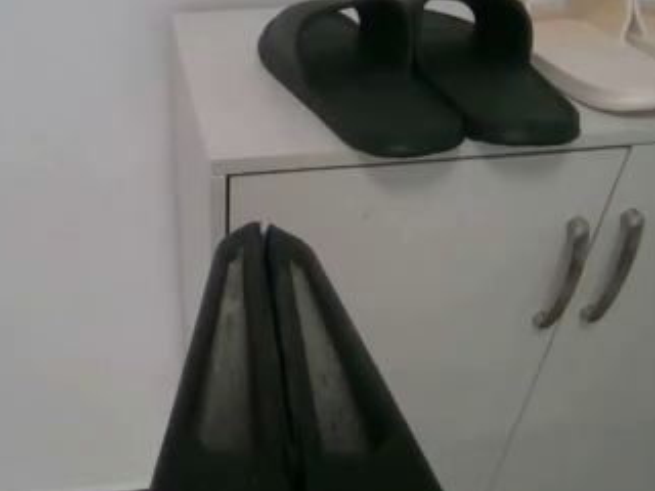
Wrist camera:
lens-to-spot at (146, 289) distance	66.8 centimeters
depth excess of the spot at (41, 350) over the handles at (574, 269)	24.2 centimeters
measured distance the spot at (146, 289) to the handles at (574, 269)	40.8 centimeters
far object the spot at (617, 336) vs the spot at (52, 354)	the spot at (52, 354)
